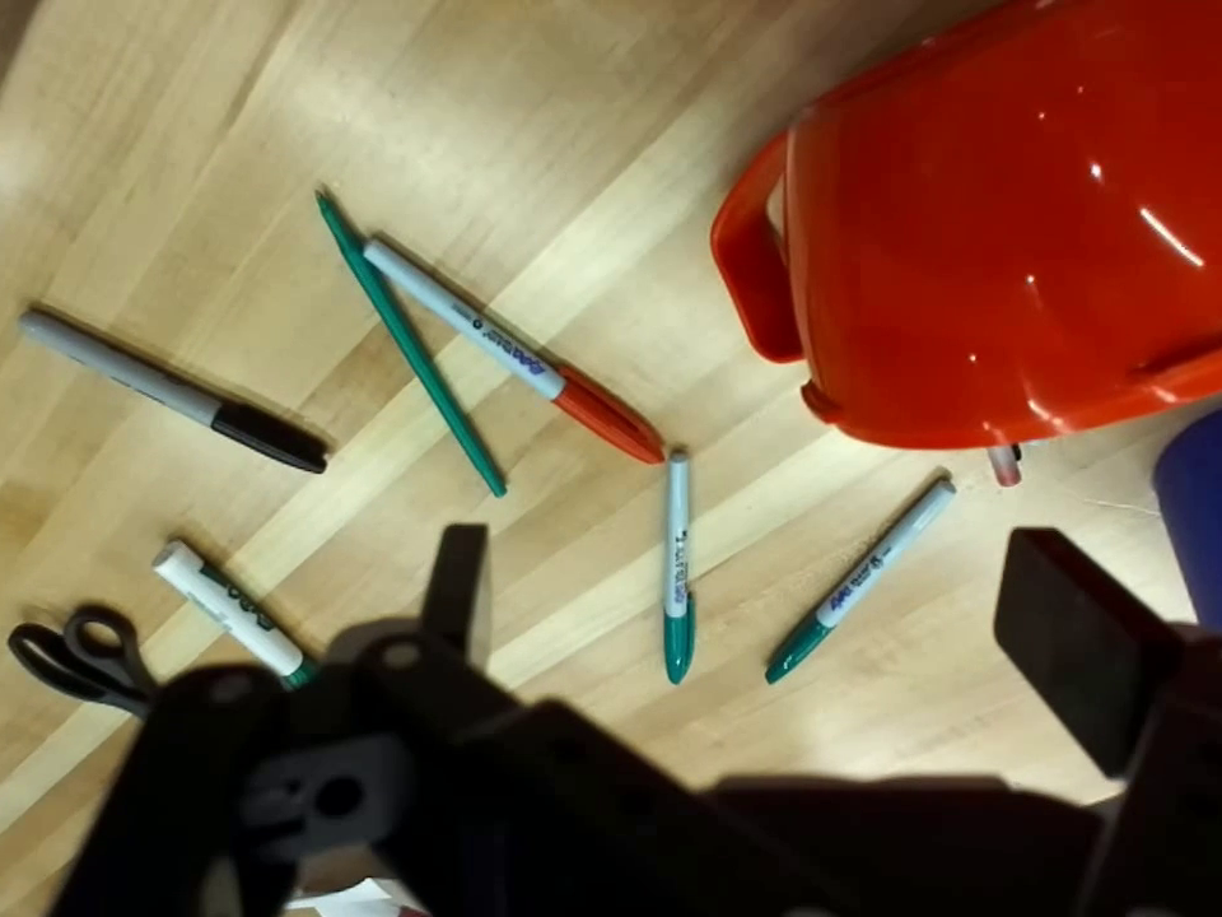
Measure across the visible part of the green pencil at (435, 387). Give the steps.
Real size ≈ 14.6 cm
Edges: (317, 193), (501, 496)
Size in the image = √((501 - 317)² + (496 - 193)²) = 354 px
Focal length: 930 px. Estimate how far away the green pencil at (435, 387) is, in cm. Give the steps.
Depth = focal length × real size / size in the image = 930 × 14.6 / 354 = 38.4 cm
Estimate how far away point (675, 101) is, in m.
0.300
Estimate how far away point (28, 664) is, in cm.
52.3
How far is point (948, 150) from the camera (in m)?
0.199
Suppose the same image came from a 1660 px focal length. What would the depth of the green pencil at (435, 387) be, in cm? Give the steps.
Depth = focal length × real size / size in the image = 1660 × 14.6 / 354 = 68.5 cm
